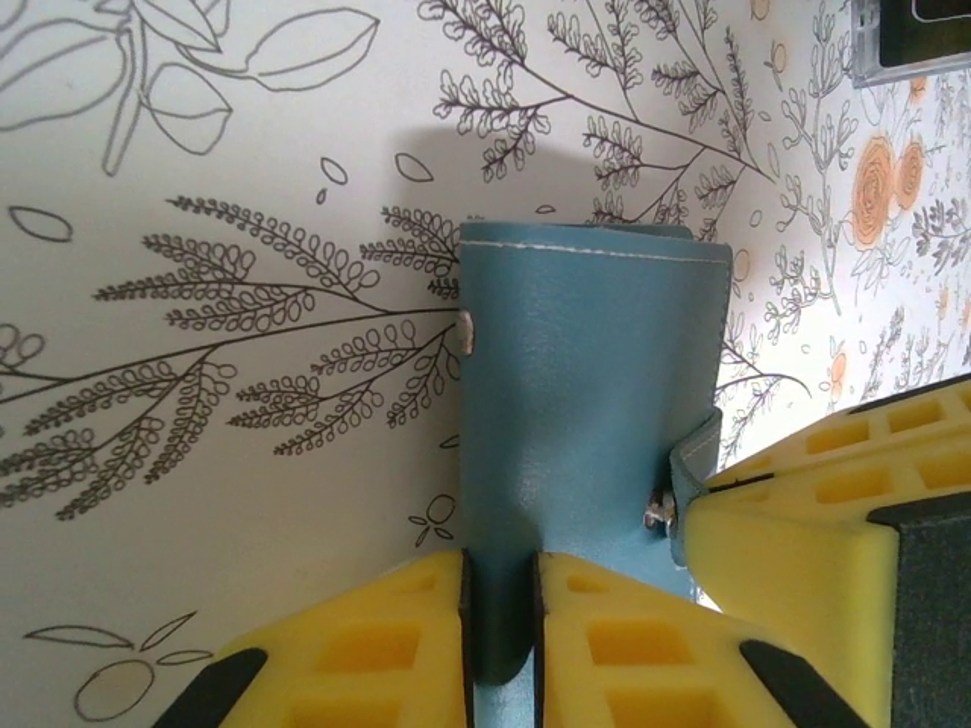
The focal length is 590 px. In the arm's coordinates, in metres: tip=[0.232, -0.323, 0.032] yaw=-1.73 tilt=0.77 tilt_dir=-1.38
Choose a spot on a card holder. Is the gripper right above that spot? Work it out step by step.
Card holder: pixel (584, 366)
Spot straight below the gripper: (502, 581)
Gap right in the image ≈ 0.012 m
Gap up in the image ≈ 0.034 m
Image right, in the arm's axes = (cos(yaw), sin(yaw)) = (cos(-1.73), sin(-1.73)) = (-0.159, -0.987)
Image up, in the arm's axes = (-sin(yaw), cos(yaw)) = (0.987, -0.159)
Move = gap right · image right + gap up · image up = 0.012 · (-0.159, -0.987) + 0.034 · (0.987, -0.159) = (0.032, -0.017) m
Goal = tip + move = (0.232, -0.323) + (0.032, -0.017) = (0.264, -0.340) m
Distance to move = √(0.032² + (-0.017)²) = 0.036 m
Lined up (within 0.02 m)? 0.036 ≥ 0.02, so no
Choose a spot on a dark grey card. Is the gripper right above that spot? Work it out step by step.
Dark grey card: pixel (914, 34)
Spot straight below the gripper: (502, 581)
Gap right in the image ≈ 0.169 m
Gap up in the image ≈ 0.111 m
Image right, in the arm's axes = (cos(yaw), sin(yaw)) = (cos(-1.73), sin(-1.73)) = (-0.159, -0.987)
Image up, in the arm's axes = (-sin(yaw), cos(yaw)) = (0.987, -0.159)
Move = gap right · image right + gap up · image up = 0.169 · (-0.159, -0.987) + 0.111 · (0.987, -0.159) = (0.083, -0.184) m
Goal = tip + move = (0.232, -0.323) + (0.083, -0.184) = (0.315, -0.507) m
Distance to move = √(0.083² + (-0.184)²) = 0.202 m
Lined up (within 0.02 m)? 0.202 ≥ 0.02, so no
